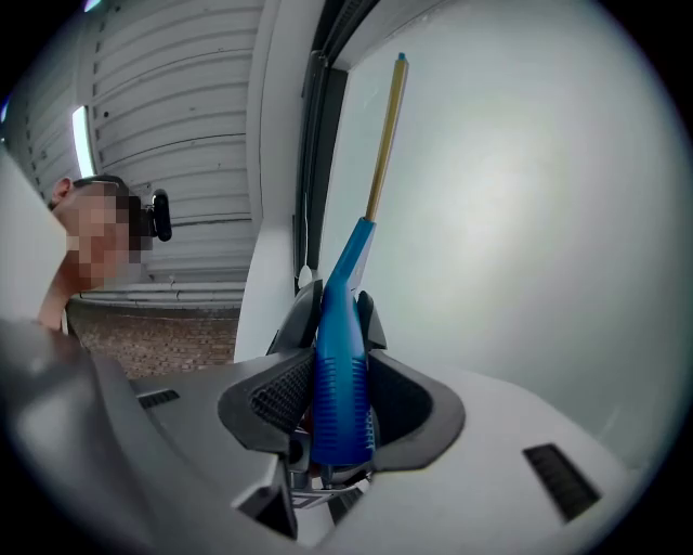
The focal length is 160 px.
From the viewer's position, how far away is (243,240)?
1620 millimetres

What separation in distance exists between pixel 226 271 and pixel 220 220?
69.7 cm

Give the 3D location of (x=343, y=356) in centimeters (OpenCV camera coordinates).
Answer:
(-0.1, 4.6, 8.5)

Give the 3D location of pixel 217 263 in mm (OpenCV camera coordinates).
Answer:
(-1563, -116, 1699)

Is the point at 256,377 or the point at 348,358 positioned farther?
the point at 348,358

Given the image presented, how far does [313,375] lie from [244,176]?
1.713m

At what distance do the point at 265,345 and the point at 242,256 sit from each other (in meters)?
1.585

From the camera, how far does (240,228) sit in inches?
60.06

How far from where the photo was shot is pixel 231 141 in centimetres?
97.4

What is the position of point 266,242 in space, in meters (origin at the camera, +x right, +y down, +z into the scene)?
(-0.517, -0.206, 1.012)

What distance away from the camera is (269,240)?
1038 millimetres

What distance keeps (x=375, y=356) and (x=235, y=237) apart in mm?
1977

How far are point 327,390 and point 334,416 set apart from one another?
1.3 cm

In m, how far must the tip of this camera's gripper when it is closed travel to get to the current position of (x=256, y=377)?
0.062

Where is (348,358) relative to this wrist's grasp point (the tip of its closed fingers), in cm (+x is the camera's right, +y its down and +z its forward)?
(0.9, -0.6, -2.2)

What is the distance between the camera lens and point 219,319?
64.89 inches

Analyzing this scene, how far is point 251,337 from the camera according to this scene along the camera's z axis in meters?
0.559

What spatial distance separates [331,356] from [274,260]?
917mm

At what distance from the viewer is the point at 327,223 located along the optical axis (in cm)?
57.7

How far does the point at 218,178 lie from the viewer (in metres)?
1.139

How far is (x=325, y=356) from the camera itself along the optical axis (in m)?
0.086
